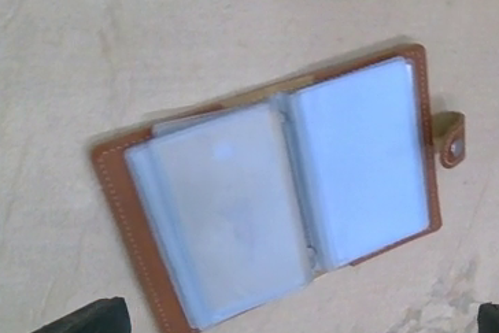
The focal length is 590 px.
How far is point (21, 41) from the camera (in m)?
0.212
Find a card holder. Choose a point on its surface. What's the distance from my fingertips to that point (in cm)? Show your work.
Where the fingertips would meet: pixel (299, 312), depth ~ 14.8 cm
Card holder: pixel (272, 187), depth ~ 26.7 cm
Forward = object depth - fingertip depth = 26.7 - 14.8 = 11.9 cm
Right of the fingertips ~ -1.9 cm
Down from the fingertips ~ -3.7 cm
Straight-line distance = sqrt(forward**2 + right**2 + down**2) = sqrt(11.9**2 + (-1.9)**2 + (-3.7)**2) = 12.6 cm
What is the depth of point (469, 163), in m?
0.332
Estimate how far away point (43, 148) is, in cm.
22.8
